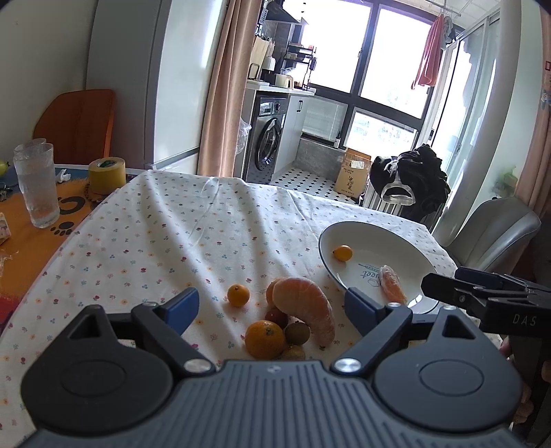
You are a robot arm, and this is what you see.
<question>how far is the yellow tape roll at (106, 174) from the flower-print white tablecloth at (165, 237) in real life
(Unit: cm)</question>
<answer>20.4 cm</answer>
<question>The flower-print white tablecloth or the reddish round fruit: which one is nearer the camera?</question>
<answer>the reddish round fruit</answer>
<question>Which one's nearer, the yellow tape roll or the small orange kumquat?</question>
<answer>the small orange kumquat</answer>
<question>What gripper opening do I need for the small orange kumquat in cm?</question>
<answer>2.5 cm</answer>
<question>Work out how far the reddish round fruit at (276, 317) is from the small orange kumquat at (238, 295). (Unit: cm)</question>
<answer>5.0 cm</answer>
